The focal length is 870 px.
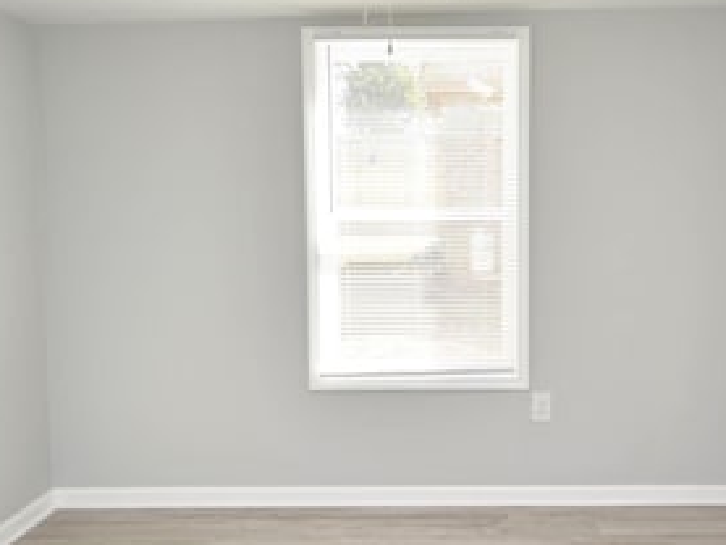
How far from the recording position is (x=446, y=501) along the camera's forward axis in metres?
3.91

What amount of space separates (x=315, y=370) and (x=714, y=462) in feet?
6.06

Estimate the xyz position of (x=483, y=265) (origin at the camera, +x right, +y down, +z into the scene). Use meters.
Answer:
(0.55, -0.03, 3.83)

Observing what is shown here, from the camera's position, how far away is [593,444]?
381 centimetres

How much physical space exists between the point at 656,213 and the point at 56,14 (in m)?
2.68

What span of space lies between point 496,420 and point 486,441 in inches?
4.3

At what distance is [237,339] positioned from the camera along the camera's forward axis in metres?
3.99

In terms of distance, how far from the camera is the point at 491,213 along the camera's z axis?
380 centimetres

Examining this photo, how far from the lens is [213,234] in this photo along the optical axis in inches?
157

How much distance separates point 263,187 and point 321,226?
1.03 feet

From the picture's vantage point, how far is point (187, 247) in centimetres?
400

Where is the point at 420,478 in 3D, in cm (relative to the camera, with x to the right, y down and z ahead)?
(27, 94, 393)

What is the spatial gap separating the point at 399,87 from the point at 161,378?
1690 mm

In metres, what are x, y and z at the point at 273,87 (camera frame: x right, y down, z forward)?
(-0.37, -0.81, 3.90)

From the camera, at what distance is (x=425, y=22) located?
12.4 ft

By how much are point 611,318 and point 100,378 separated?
232cm

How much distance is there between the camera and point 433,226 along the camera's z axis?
3.84 m

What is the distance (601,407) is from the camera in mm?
3801
